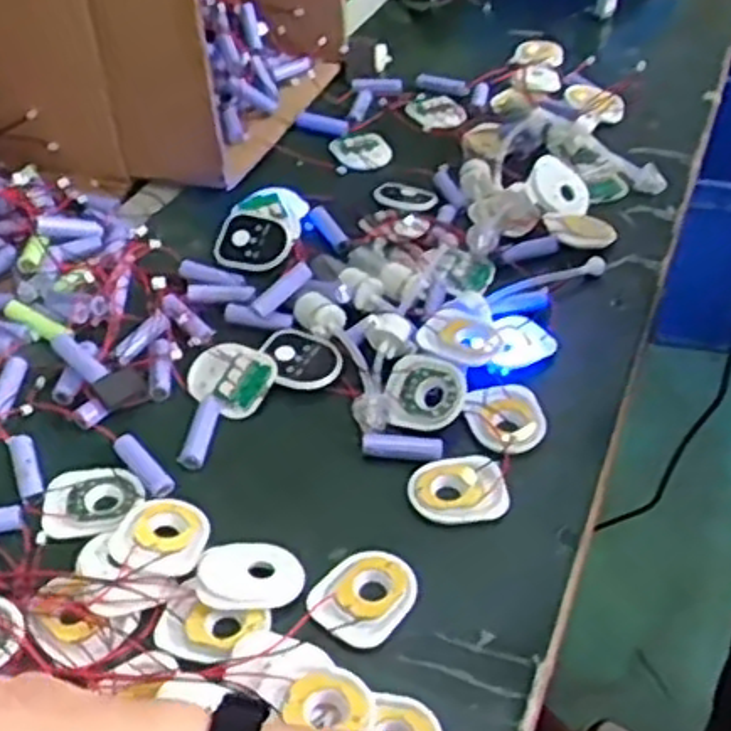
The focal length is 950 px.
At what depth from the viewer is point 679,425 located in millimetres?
1348

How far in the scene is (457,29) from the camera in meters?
1.055

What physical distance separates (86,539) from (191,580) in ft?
0.232

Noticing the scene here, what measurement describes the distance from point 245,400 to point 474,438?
15.2 centimetres

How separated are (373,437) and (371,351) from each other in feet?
0.270

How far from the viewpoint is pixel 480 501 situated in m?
0.568

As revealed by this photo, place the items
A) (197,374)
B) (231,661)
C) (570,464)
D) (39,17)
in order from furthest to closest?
(39,17)
(197,374)
(570,464)
(231,661)

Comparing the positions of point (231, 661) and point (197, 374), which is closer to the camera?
point (231, 661)

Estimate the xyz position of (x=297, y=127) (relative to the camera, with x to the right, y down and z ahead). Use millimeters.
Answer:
(-63, -222, 890)

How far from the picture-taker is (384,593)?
0.528m

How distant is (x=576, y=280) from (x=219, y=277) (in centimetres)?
26.8

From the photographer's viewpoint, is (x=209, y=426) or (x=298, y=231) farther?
(x=298, y=231)

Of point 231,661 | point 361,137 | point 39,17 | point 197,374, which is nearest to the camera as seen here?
point 231,661

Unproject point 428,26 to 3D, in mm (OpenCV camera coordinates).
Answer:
(71, -379, 1063)

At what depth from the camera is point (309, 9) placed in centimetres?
93.6

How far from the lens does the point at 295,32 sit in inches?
37.72

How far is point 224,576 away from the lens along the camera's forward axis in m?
0.521

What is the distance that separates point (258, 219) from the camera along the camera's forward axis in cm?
75.4

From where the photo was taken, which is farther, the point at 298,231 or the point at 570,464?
the point at 298,231

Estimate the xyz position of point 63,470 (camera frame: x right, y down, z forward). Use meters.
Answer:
(-0.186, 0.065, 0.593)

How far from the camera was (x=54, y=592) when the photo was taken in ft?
1.683

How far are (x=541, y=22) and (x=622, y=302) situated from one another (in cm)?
52.4

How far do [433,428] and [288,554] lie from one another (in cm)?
13.1
